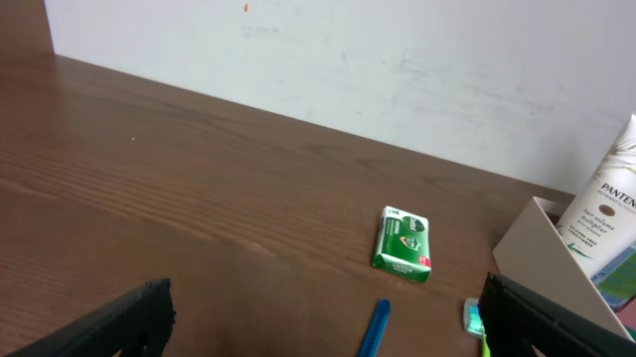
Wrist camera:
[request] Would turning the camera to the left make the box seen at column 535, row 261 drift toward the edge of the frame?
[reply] yes
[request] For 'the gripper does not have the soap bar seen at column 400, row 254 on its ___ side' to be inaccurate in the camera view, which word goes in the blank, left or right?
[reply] right
